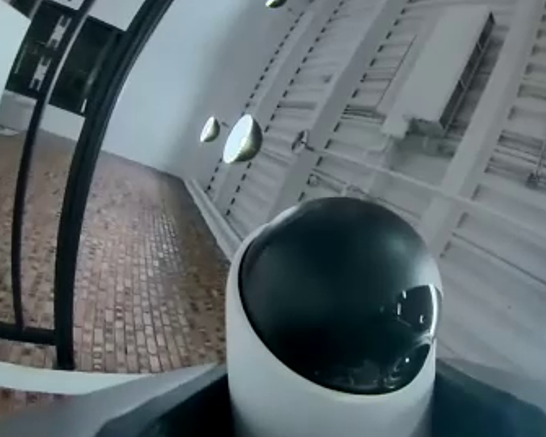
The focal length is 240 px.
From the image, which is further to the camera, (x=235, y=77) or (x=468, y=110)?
(x=235, y=77)

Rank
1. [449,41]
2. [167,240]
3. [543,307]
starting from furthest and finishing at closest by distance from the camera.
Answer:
[167,240]
[449,41]
[543,307]

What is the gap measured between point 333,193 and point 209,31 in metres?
4.801

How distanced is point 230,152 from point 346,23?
3.415 metres

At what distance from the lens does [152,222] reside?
2987 mm

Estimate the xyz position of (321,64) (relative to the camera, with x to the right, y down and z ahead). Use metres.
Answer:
(0.706, -2.593, 3.763)

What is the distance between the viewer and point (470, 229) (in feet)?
4.661

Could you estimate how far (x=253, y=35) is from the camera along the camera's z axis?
5186 mm

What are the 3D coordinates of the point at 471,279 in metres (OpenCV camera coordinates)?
(1.367, 0.414, 1.319)

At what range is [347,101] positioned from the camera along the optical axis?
2882mm

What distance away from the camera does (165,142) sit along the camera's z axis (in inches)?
216.18

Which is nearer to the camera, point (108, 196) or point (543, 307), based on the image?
point (543, 307)

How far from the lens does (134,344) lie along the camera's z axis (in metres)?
1.273

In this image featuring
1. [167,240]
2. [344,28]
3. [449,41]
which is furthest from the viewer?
[344,28]

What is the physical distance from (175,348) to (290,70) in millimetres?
4690

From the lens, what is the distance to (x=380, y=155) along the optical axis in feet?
6.318

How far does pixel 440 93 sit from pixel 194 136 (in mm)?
5227

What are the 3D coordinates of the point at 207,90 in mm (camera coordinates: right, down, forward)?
(-1534, -2855, 5383)

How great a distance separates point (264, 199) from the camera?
12.698 ft

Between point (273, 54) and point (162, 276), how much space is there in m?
5.723

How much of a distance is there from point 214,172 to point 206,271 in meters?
4.195

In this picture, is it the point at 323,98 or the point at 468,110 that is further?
the point at 323,98

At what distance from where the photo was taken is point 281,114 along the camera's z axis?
169.12 inches
